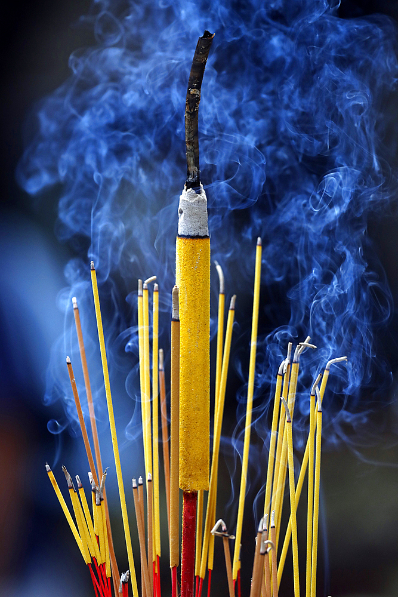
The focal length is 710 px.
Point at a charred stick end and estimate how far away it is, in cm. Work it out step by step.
Pixel: (194, 108)
Edges: (188, 188), (206, 30)
Span in the image = sqrt((206 - 188)^2 + (188 - 30)^2) = 159 px
Real span ≈ 9.2 cm
Distance = focal length * real span / span in the image = 710 * 9.2 / 159 = 41.1 cm
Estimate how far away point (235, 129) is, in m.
0.629
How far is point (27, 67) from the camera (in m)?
0.626
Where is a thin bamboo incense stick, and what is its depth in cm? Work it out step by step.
Pixel: (249, 406)
Edges: (234, 578), (261, 241)
Span in the image = sqrt((261 - 234)^2 + (578 - 241)^2) = 338 px
Real span ≈ 22.4 cm
Distance = focal length * real span / span in the image = 710 * 22.4 / 338 = 47.1 cm
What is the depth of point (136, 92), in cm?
63.4
